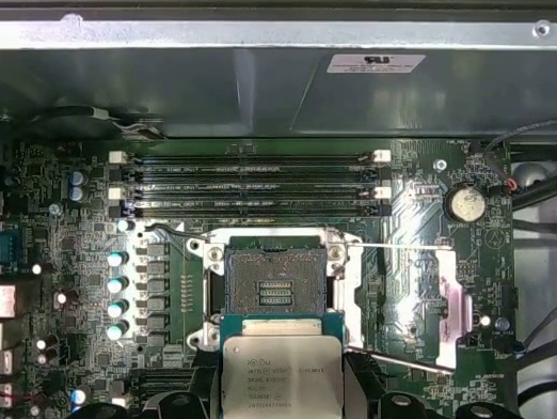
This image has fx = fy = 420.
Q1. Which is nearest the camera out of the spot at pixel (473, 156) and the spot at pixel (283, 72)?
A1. the spot at pixel (283, 72)

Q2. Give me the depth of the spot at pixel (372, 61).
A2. ~144 millimeters

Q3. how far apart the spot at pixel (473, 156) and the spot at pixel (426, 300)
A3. ~91 millimeters

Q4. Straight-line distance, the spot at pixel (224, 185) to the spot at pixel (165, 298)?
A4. ~74 millimeters

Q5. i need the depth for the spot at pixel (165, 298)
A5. ~243 millimeters

